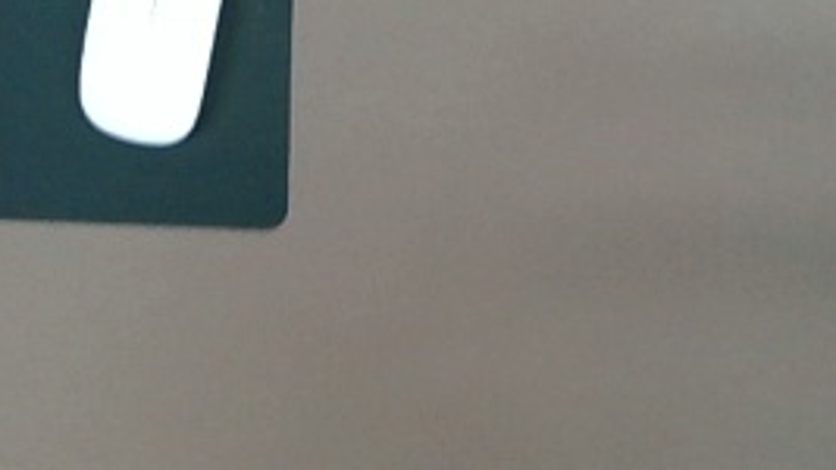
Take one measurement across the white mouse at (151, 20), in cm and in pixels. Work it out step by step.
True size ≈ 5.9 cm
Edge pixels: (89, 9), (215, 33)
Size in pixels = √((215 − 89)² + (33 − 9)²) = 128 px
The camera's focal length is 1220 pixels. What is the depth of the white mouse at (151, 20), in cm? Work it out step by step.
Distance from the camera = focal length × true size ÷ size in pixels = 1220 × 5.9 ÷ 128 = 56.2 cm
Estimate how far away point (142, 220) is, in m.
0.588
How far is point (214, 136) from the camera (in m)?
0.583
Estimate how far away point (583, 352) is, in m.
0.600
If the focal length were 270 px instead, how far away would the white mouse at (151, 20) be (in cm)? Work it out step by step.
Distance from the camera = focal length × true size ÷ size in pixels = 270 × 5.9 ÷ 128 = 12.4 cm
